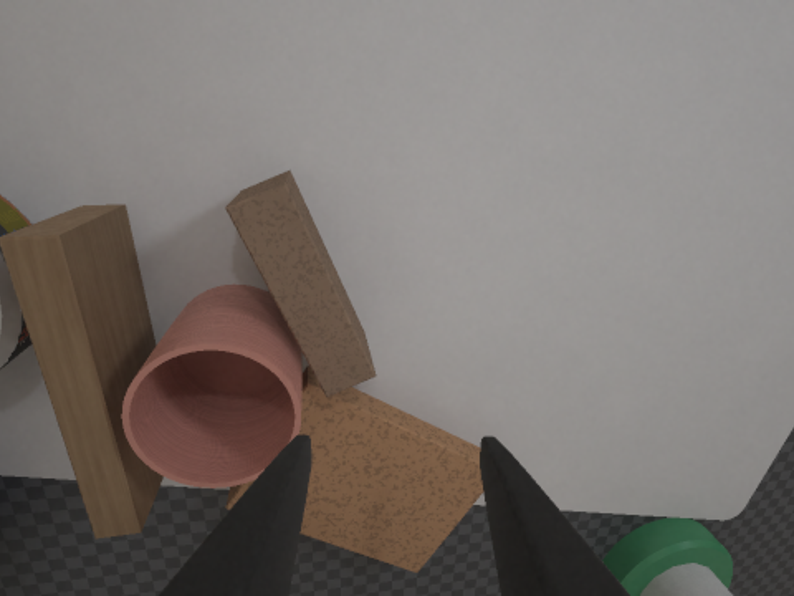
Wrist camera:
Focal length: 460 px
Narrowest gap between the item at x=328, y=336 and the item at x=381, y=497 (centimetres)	1.1
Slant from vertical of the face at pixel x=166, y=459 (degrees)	1
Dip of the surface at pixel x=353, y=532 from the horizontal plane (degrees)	0
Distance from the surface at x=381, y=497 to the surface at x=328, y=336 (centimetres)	11.3
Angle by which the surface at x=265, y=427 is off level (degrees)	89
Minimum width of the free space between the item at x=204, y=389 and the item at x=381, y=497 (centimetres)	0.5
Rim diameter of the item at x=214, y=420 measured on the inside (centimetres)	5.5
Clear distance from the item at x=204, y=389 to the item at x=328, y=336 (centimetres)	0.4
